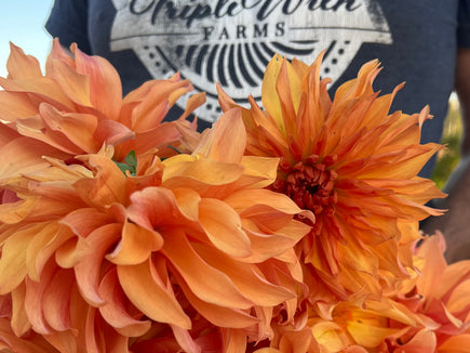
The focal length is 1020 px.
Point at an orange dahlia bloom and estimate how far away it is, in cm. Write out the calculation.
Position in the image: (344, 171)
Edge pixels: (298, 61), (378, 286)
Size in the image = √((378 − 298)² + (286 − 61)²) = 239 px
Physical size ≈ 16.8 cm
Distance = focal length × physical size ÷ size in the image = 1020 × 16.8 ÷ 239 = 71.7 cm
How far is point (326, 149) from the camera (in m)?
0.72
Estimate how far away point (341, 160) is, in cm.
71.5
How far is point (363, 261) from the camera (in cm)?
72.2
